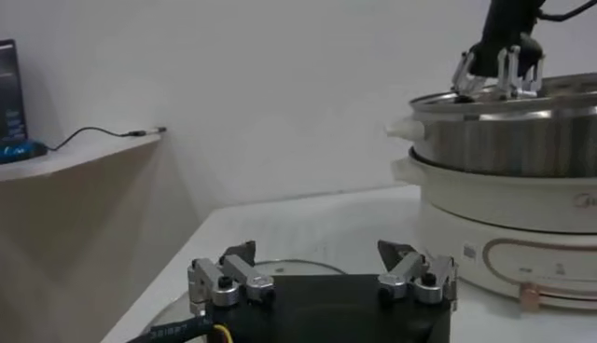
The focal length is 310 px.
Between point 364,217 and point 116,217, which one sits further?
point 116,217

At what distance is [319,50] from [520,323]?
60.4 cm

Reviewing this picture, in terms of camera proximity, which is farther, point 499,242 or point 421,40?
point 421,40

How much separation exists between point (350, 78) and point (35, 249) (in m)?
1.007

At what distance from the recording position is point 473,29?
25.54 inches

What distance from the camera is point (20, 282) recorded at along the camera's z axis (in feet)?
3.025

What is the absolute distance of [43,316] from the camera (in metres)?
0.949

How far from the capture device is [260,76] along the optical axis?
71.6cm

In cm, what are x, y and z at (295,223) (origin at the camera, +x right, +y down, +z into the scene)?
(-1.3, 10.0, 62.7)

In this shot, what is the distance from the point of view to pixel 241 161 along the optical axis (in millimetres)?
770

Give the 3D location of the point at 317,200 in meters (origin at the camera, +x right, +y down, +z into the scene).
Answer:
(0.038, 0.063, 0.732)

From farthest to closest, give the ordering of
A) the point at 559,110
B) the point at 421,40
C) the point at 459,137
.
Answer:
1. the point at 421,40
2. the point at 459,137
3. the point at 559,110

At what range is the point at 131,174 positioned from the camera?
804 mm

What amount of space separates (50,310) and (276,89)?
0.975 meters

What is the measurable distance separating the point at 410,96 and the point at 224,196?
51.7 cm

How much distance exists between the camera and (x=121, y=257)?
87.0cm

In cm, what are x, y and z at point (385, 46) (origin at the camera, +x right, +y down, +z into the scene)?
(18.6, -28.3, 67.5)

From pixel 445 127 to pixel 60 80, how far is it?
2.932ft

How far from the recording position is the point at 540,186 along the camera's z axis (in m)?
0.281

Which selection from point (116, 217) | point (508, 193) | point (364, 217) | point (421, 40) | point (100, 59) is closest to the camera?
point (508, 193)

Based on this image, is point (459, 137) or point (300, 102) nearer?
point (459, 137)

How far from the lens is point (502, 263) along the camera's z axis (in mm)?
317

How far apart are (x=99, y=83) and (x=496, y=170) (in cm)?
85.9
